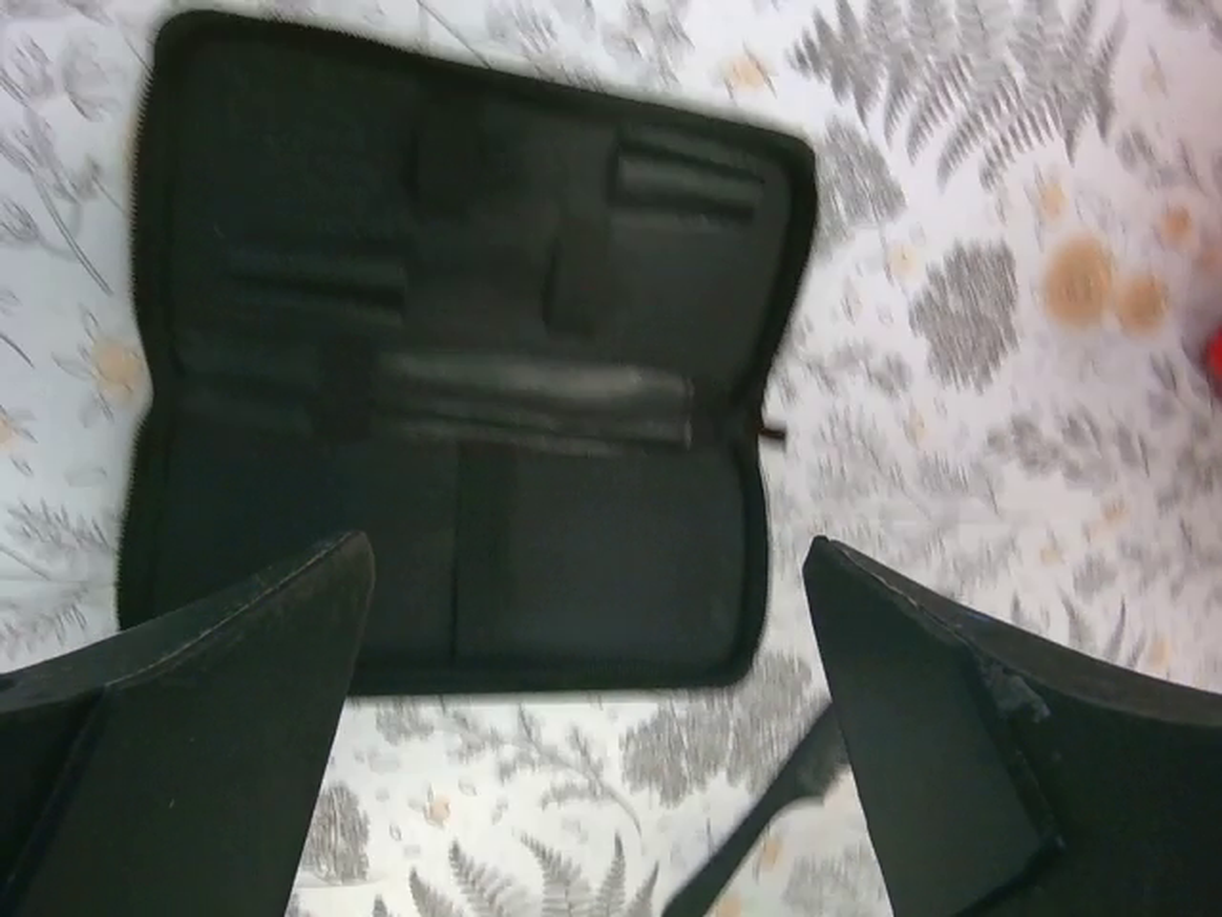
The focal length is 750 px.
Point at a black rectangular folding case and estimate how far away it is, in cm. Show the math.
Location: (464, 310)
Opposite edges: (411, 691), (489, 71)
Size in the image = sqrt((489 - 411)^2 + (691 - 71)^2) = 625 px
Physical size ≈ 20.9 cm
Depth = focal length * physical size / size in the image = 750 * 20.9 / 625 = 25.1 cm
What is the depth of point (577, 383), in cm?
27.7
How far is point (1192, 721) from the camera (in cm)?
6.1
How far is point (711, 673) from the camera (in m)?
0.288
